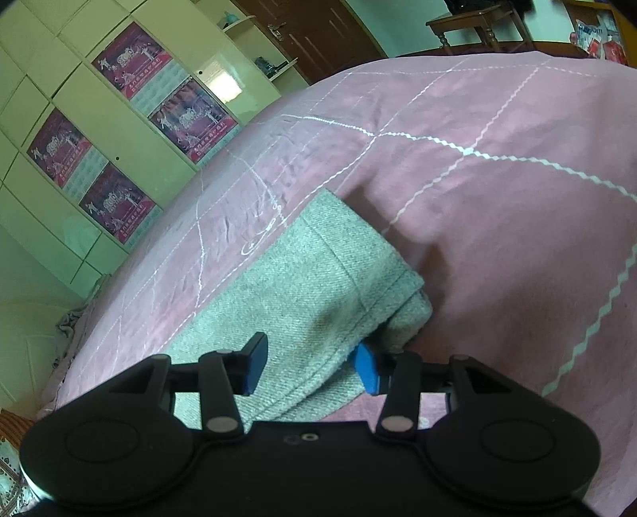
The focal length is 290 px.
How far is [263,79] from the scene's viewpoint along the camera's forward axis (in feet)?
5.926

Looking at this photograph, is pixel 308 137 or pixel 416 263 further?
pixel 308 137

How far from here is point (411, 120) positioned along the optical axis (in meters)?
0.294

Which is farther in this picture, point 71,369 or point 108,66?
point 108,66

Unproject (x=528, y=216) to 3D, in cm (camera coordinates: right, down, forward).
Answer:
(13.2, -3.0, 14.1)

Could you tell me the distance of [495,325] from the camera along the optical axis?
12.3cm

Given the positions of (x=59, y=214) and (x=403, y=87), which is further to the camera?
(x=59, y=214)

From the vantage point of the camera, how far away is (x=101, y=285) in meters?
1.778

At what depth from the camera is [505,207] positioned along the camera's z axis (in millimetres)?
156

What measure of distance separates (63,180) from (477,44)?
3.408 m

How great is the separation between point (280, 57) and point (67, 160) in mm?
1889

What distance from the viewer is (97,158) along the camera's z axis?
1582 millimetres

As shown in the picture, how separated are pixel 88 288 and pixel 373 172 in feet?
7.978

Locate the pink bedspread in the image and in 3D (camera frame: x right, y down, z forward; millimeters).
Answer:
(497,190), at (129, -52, 168)

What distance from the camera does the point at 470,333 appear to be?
130 millimetres

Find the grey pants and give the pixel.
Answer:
[310,293]

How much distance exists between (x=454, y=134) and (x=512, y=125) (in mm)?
60

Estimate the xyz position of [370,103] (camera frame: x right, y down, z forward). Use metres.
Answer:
(0.094, -0.247, 0.396)

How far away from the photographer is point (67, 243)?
1692mm
